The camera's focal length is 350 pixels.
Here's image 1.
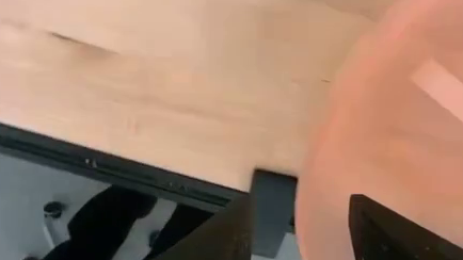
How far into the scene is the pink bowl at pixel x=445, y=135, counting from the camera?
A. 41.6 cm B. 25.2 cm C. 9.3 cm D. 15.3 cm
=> D.
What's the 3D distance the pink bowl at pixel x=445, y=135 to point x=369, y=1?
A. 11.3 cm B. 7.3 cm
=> B.
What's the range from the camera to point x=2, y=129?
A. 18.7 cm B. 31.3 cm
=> A.
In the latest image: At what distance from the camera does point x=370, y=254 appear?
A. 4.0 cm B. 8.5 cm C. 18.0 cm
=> B.
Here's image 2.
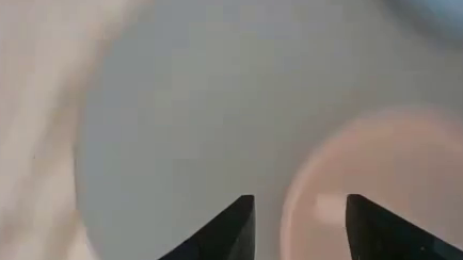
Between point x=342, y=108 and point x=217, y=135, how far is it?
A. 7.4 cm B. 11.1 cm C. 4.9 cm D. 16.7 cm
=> B.
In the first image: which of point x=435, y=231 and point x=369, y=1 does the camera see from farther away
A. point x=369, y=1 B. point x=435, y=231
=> B.
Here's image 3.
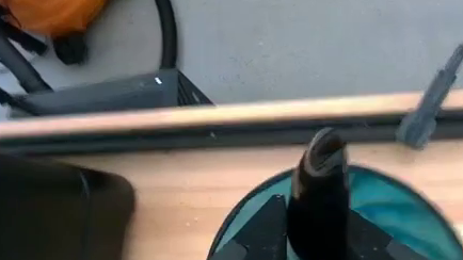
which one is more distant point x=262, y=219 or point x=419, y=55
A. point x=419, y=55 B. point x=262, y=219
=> A.
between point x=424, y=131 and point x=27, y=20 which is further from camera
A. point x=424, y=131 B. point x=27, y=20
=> B.
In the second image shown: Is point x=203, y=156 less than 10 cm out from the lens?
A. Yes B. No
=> B.
